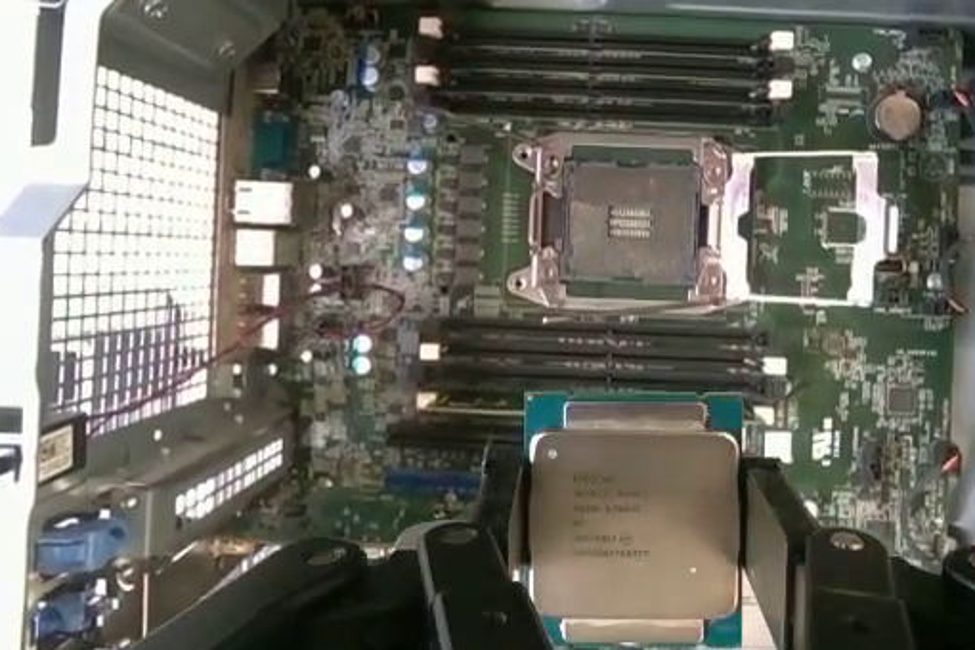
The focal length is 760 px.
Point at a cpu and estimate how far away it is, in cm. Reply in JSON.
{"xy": [635, 534], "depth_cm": 15.4}
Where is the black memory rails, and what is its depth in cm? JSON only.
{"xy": [603, 348], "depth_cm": 32.5}
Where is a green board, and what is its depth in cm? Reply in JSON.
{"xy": [880, 381], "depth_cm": 32.9}
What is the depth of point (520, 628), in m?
0.086
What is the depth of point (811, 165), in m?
0.328
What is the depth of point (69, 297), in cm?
21.1
